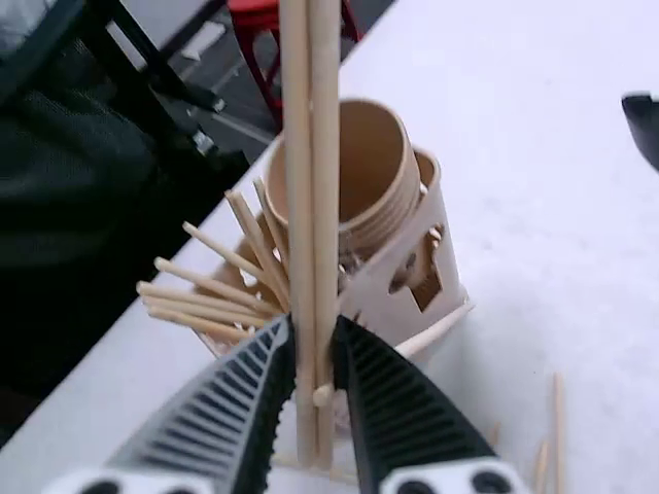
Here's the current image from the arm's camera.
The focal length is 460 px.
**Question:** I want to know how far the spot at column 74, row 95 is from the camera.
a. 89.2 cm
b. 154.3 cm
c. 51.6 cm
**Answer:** c.

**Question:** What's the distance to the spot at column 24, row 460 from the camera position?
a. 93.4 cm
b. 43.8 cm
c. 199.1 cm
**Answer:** b.

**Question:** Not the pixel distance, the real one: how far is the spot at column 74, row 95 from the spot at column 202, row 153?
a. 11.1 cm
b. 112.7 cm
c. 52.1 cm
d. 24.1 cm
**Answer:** d.

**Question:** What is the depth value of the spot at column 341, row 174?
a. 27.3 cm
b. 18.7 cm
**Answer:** a.

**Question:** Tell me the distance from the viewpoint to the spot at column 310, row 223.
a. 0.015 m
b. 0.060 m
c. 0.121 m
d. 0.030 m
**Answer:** c.

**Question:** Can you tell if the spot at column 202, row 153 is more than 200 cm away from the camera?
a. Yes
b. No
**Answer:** b.

